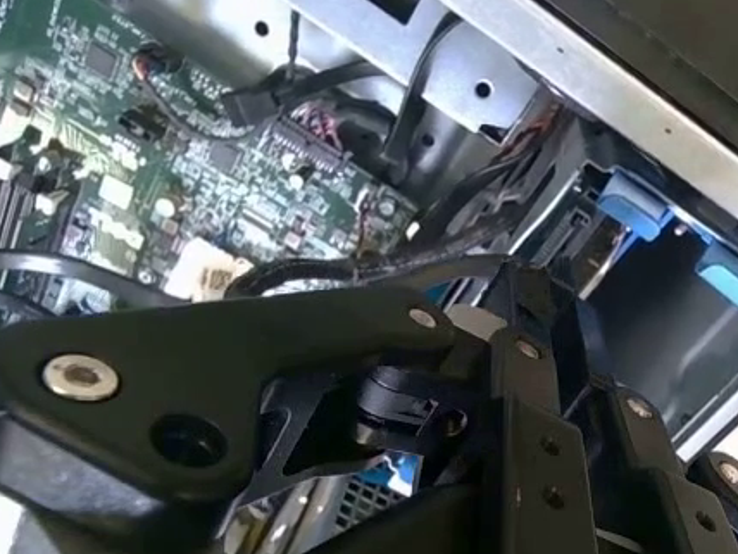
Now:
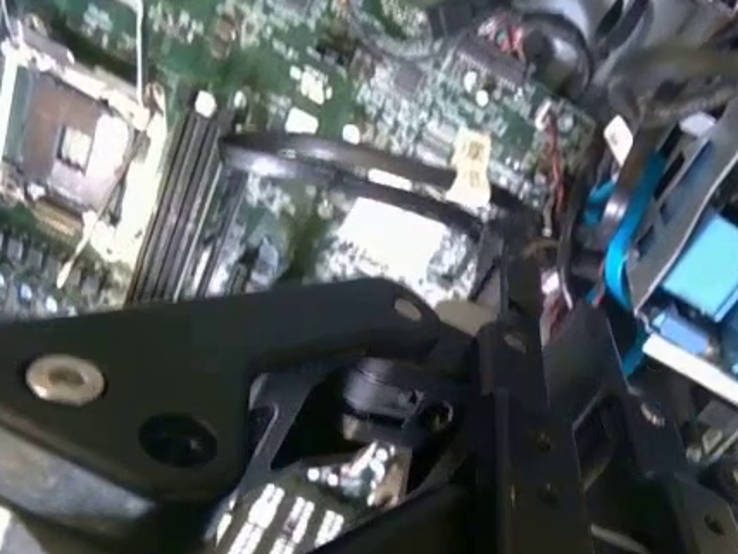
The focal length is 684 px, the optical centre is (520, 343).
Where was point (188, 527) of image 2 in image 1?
on the gripper
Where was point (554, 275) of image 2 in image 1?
hidden
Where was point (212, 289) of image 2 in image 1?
hidden
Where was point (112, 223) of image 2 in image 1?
out of view
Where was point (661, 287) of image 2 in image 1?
hidden
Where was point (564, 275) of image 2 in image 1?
hidden
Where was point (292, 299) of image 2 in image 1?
on the gripper
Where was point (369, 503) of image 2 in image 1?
out of view
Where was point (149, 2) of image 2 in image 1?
out of view
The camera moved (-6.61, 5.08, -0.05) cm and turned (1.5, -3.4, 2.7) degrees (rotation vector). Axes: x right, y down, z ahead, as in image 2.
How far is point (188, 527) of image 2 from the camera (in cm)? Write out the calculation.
In image 1: it moves with the camera, so can't triangulate
Depth ~ 6.5 cm
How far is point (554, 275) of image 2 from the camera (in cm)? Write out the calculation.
In image 1: hidden, so can't triangulate
Depth ~ 28.7 cm
